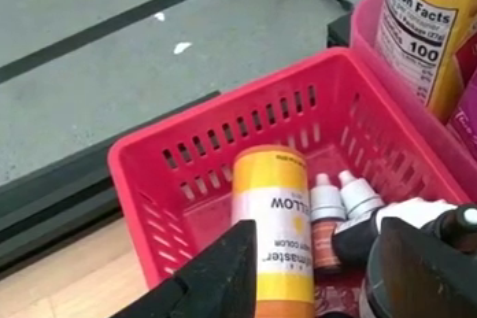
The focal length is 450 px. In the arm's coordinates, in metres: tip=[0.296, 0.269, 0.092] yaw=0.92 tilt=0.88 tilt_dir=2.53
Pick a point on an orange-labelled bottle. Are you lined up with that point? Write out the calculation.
Orange-labelled bottle: pixel (272, 228)
Spot straight below the gripper: (311, 296)
Error right in the image ≈ -0.014 m
Error up in the image ≈ 0.025 m
Image right, in the arm's axes = (cos(yaw), sin(yaw)) = (cos(0.92), sin(0.92)) = (0.606, 0.796)
Image up, in the arm's axes = (-sin(yaw), cos(yaw)) = (-0.796, 0.606)
Move = error right · image right + error up · image up = -0.014 · (0.606, 0.796) + 0.025 · (-0.796, 0.606) = (-0.028, 0.004) m
Target = tip + move = (0.296, 0.269) + (-0.028, 0.004) = (0.268, 0.273) m
Length of the move = √((-0.028)² + 0.004²) = 0.028 m
Lined up (within 0.02 m)? 0.028 ≥ 0.02, so no
